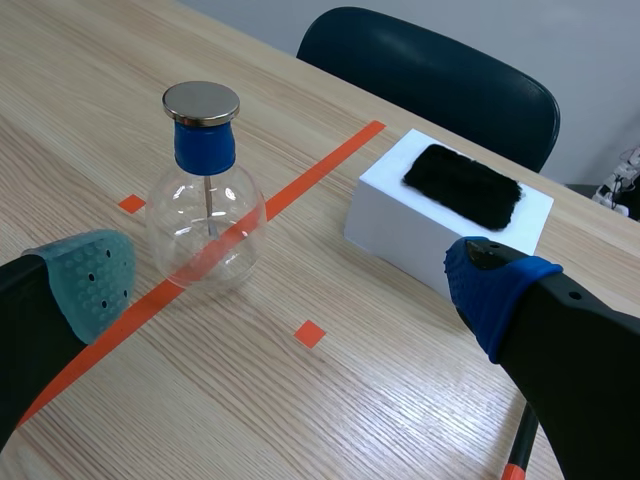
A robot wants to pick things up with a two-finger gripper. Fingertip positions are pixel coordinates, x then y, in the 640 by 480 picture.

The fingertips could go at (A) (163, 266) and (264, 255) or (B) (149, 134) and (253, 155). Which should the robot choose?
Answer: B

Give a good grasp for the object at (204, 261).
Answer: [[150, 153], [257, 150]]

